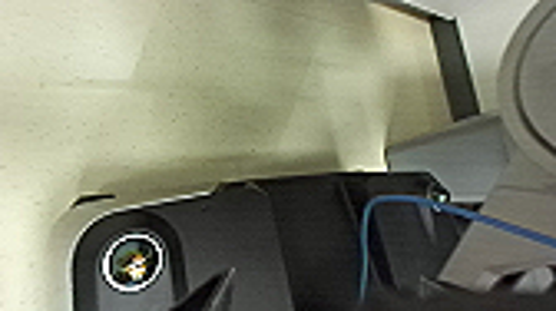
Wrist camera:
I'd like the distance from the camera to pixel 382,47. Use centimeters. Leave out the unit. 111.8
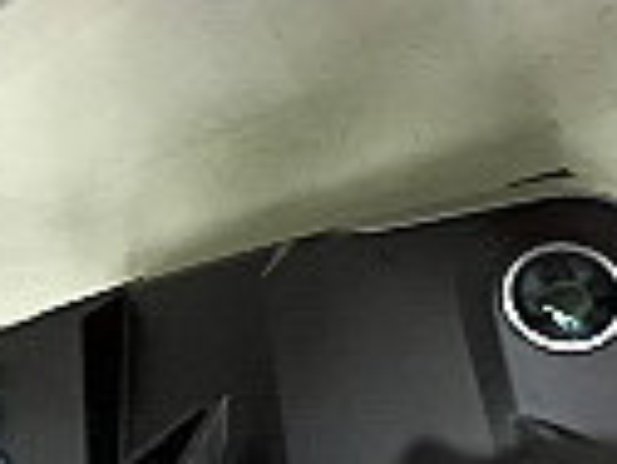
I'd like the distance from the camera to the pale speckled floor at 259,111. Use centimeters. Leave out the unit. 62.6
